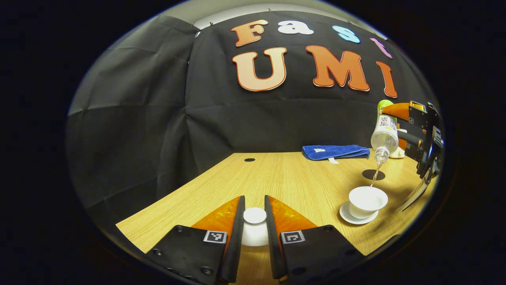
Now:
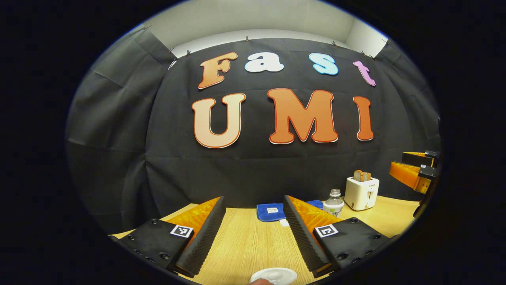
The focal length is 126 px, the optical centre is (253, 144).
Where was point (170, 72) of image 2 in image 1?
[199, 39]
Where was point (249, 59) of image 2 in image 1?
[279, 25]
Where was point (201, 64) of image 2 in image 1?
[232, 29]
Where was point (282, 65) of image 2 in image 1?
[312, 31]
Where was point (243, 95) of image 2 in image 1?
[284, 49]
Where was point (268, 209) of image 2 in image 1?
[315, 149]
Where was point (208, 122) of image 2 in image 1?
[253, 70]
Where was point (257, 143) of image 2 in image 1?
[301, 86]
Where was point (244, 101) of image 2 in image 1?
[286, 53]
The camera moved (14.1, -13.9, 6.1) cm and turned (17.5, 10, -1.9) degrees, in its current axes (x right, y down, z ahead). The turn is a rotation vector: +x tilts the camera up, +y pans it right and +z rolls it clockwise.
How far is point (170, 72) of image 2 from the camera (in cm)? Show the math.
Match in image 1: (199, 39)
Lens distortion: too large to triangulate
Estimated depth ≈ 65.3 cm
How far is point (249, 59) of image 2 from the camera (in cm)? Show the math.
Match in image 1: (279, 25)
Lens distortion: too large to triangulate
Estimated depth ≈ 65.2 cm
